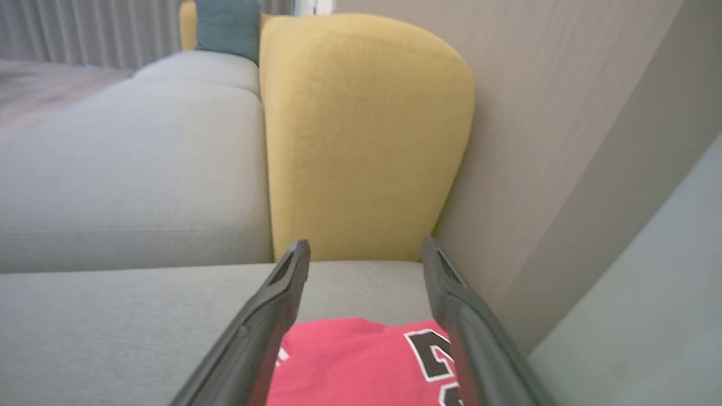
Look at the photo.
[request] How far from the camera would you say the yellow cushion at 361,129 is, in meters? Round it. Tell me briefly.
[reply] In this image, the depth of the yellow cushion at 361,129 is roughly 0.39 meters.
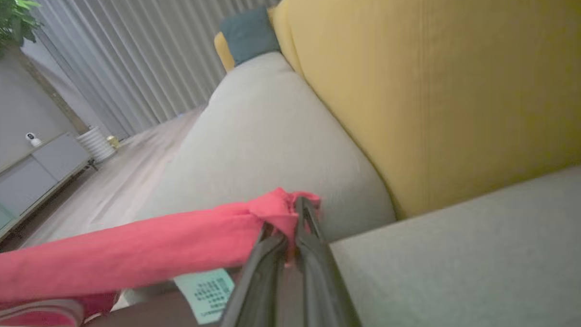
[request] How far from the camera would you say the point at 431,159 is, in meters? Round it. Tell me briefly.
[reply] In this image, the depth of the point at 431,159 is roughly 0.33 meters.
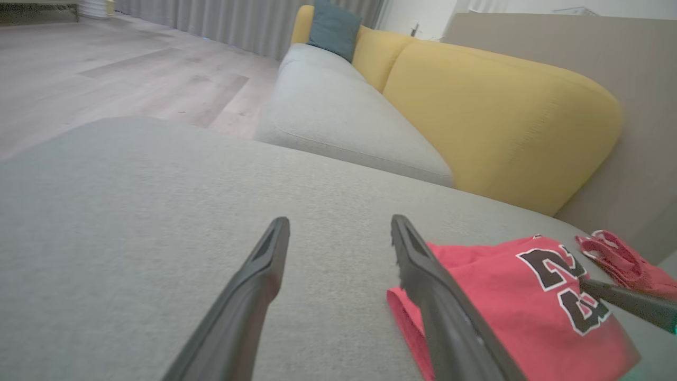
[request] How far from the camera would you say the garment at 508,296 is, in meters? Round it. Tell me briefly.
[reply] In this image, the depth of the garment at 508,296 is roughly 0.24 meters.
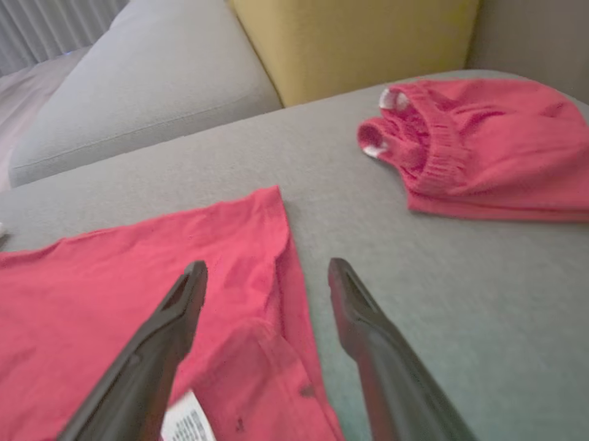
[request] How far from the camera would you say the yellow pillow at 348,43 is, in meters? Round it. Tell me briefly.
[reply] In this image, the depth of the yellow pillow at 348,43 is roughly 0.48 meters.
